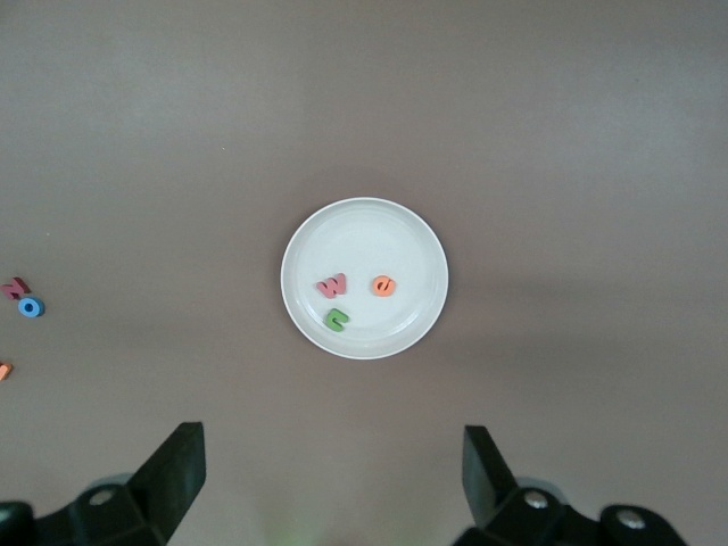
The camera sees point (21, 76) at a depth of 19.2 in.
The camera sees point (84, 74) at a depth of 19.2 in.
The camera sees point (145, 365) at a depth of 22.5 in.
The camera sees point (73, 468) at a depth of 23.8 in.
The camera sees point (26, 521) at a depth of 4.1 in.
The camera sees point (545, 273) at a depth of 21.6 in.
